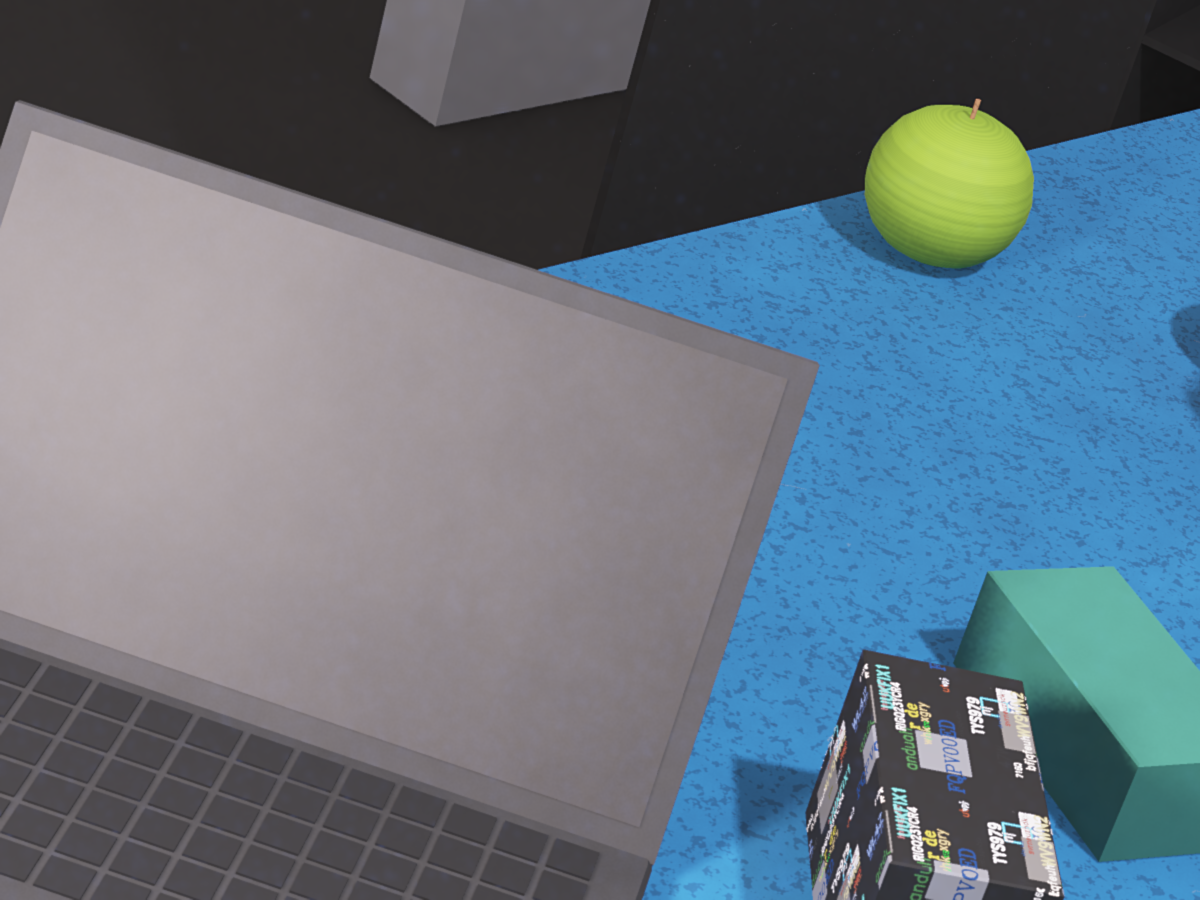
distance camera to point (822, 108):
230.3 cm.
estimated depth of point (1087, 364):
153.3 cm.
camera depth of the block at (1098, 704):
119.5 cm.
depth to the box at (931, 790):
107.1 cm.
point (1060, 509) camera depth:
140.9 cm.
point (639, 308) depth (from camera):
111.0 cm.
